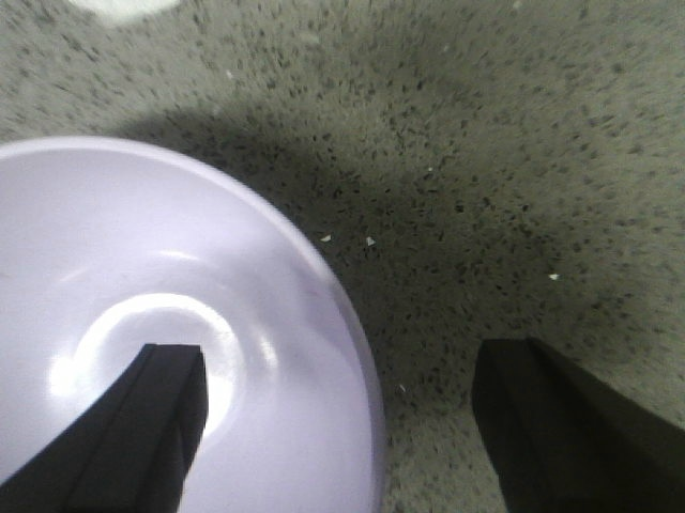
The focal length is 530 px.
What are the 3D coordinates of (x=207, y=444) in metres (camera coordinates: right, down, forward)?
(-0.041, 0.064, 0.165)

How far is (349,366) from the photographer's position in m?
0.133

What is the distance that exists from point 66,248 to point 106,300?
22 mm

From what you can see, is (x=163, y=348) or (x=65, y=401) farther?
(x=65, y=401)

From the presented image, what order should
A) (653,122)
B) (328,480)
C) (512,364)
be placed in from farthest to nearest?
(653,122) → (328,480) → (512,364)

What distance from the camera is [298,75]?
0.557 ft

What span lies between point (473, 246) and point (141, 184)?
10.1 cm

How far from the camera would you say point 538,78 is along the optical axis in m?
0.169

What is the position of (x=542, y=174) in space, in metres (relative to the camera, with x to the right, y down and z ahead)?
(0.064, -0.021, 0.168)

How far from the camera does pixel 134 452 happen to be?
76mm

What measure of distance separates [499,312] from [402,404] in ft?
0.140

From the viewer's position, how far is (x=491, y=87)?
0.169 meters

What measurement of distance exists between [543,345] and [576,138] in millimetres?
90

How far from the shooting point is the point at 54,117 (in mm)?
171

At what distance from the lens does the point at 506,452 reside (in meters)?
0.092

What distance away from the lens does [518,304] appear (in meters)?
0.169

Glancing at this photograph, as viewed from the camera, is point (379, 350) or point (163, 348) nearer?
point (163, 348)

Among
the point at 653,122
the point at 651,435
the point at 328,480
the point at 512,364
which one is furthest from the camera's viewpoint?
the point at 653,122

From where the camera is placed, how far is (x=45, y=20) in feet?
0.563

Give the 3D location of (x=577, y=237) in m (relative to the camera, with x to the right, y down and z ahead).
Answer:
(0.075, -0.001, 0.168)

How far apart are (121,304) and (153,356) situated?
0.222ft

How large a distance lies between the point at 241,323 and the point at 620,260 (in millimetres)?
120

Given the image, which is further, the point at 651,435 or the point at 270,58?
the point at 270,58
